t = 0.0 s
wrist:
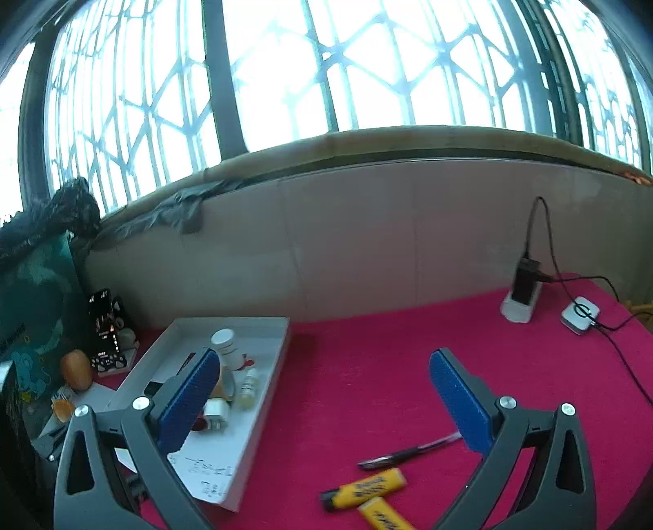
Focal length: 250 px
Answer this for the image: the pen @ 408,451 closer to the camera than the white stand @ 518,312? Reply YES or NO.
YES
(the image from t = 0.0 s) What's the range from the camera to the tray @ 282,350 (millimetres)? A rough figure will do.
350 millimeters
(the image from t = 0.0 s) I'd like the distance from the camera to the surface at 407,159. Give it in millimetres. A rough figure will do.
364 millimeters
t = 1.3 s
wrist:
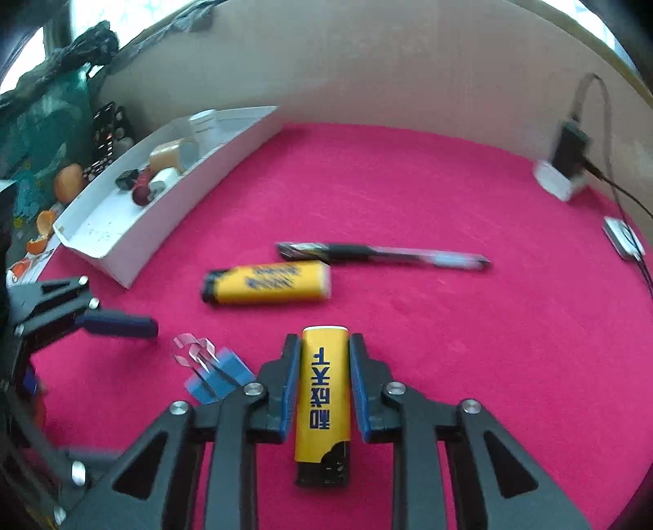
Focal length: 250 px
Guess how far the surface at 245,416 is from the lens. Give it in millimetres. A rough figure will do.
64 millimeters
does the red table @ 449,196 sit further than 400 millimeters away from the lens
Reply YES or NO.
NO
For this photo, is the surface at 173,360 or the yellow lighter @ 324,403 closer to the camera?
the yellow lighter @ 324,403
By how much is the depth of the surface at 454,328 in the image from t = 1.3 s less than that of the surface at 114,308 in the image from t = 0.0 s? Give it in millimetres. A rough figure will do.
262 millimeters
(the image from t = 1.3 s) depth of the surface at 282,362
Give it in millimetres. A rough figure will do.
94 millimeters
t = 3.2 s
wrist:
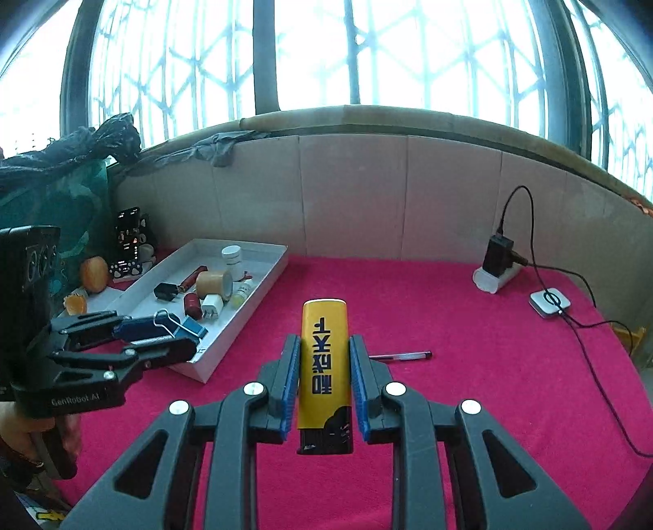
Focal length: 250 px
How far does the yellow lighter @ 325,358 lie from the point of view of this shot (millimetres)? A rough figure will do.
108 millimeters
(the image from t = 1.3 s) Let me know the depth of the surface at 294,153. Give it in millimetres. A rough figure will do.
269 millimeters
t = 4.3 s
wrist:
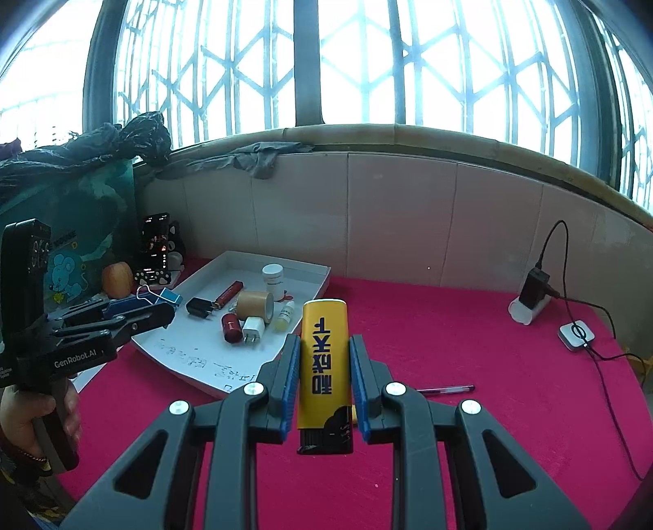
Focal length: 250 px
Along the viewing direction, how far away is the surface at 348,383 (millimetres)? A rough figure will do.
103 millimeters
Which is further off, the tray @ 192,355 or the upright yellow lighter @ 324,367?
the tray
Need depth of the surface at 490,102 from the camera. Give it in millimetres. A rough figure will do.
429 millimeters
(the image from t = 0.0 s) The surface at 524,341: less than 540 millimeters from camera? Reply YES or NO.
YES
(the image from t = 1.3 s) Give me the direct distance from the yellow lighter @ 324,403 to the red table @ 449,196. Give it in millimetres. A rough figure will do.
198 millimeters
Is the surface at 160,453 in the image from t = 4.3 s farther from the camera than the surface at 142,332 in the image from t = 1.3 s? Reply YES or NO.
NO
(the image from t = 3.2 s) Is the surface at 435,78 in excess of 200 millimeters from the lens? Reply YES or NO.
YES
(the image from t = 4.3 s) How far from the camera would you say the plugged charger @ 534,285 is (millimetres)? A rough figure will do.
323 millimeters
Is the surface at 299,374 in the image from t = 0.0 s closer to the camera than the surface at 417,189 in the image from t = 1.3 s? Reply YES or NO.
NO
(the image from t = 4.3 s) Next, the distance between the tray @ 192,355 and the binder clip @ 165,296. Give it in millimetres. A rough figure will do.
183 millimeters
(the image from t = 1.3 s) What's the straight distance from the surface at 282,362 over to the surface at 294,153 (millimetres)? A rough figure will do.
250 millimeters
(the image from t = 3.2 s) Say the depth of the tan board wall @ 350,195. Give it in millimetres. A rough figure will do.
453 millimeters
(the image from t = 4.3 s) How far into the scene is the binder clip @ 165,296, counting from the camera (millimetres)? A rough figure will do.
187 millimeters
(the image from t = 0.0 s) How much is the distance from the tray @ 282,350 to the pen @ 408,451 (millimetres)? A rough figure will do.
221 millimeters
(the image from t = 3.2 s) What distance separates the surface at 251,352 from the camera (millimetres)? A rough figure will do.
309 millimeters
